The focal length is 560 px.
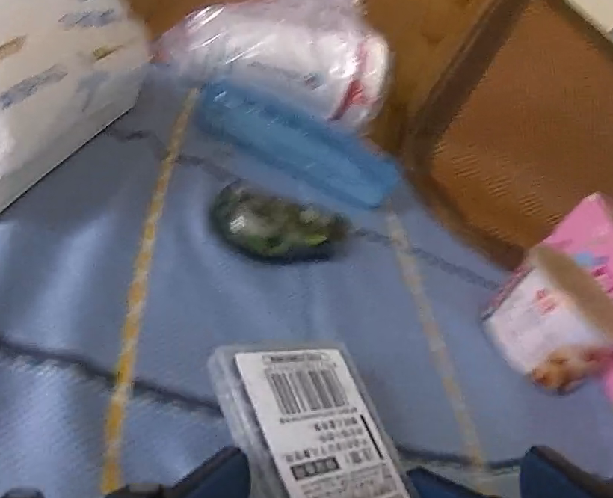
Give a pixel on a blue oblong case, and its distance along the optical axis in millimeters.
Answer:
[300, 142], 371 millimeters

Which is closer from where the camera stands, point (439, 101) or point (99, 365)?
point (99, 365)

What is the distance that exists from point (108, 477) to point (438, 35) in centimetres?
51.1

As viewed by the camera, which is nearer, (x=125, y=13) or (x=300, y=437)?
(x=300, y=437)

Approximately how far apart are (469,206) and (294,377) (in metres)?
0.373

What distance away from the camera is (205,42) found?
403 mm

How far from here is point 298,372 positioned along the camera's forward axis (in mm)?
173

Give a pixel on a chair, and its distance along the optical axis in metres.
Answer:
[539, 128], 0.546 metres

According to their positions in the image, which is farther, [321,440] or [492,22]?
[492,22]

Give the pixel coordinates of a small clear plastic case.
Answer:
(324, 455)

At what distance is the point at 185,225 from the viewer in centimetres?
26.7

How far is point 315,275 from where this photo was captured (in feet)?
0.941

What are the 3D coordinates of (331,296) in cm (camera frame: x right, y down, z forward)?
(1.3, 2.4, 27.9)

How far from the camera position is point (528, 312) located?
0.309m

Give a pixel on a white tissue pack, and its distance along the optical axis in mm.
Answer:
(1, 66), 189 mm

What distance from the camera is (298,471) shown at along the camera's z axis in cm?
14.9

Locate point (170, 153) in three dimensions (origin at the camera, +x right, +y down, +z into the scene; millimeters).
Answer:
(-80, -56, 316)

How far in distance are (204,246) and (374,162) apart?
0.553ft

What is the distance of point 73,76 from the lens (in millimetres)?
231

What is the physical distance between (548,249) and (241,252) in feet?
0.659

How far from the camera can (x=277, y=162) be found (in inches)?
14.69
